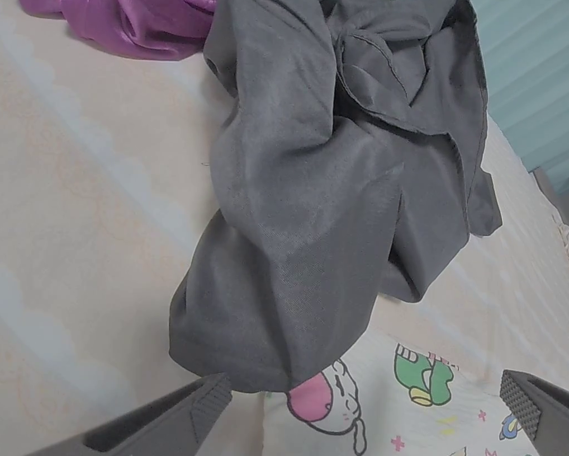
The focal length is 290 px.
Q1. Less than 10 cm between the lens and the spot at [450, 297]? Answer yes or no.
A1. no

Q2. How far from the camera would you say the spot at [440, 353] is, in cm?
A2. 19.8

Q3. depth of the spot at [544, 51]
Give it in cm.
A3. 84.7

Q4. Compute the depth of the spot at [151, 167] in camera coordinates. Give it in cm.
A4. 15.1

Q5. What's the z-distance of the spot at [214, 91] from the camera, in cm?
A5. 19.4

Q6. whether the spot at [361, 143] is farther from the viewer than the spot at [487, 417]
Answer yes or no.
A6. no

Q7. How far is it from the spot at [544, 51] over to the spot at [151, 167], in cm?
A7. 160.0

